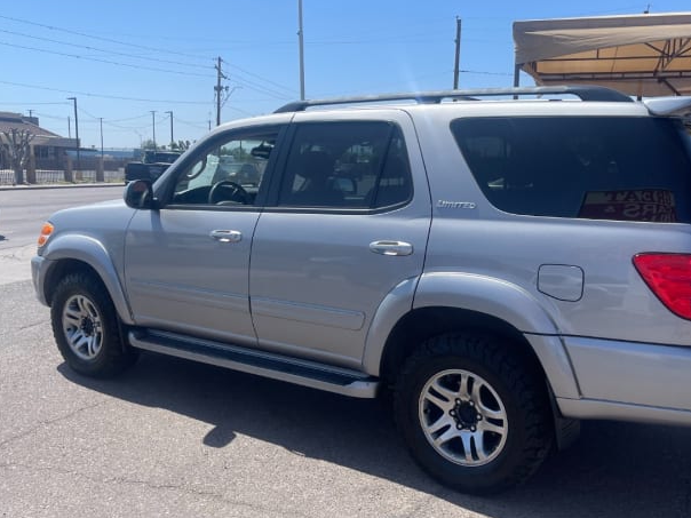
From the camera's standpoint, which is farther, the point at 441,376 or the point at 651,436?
the point at 651,436

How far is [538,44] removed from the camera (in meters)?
10.7

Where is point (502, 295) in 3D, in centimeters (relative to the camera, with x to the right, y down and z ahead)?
(73, 17, 344)

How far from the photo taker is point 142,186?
201 inches

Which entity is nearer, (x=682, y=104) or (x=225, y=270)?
(x=682, y=104)

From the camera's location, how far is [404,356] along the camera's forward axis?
13.2ft

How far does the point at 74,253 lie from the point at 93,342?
0.67 metres

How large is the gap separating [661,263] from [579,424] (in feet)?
3.28

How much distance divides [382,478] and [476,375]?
82 centimetres

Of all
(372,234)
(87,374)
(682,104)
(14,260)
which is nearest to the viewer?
(682,104)

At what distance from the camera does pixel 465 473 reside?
370 cm

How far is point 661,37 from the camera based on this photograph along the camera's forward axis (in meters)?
10.7

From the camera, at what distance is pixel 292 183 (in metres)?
4.48

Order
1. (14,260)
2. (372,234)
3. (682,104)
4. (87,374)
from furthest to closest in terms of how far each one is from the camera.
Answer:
1. (14,260)
2. (87,374)
3. (372,234)
4. (682,104)

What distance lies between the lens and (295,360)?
4.39m

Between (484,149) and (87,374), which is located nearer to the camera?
(484,149)

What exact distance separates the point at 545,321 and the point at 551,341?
0.09 meters

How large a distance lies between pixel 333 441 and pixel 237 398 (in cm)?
104

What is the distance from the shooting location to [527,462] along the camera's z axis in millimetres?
3521

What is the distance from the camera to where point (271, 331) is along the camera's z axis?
4.44 meters

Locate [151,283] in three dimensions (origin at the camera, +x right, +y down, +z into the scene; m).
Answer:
(-1.29, 0.16, 5.03)

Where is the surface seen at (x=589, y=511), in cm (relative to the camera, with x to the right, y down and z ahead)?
(119, 123, 356)

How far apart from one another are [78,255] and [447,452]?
3.08 metres
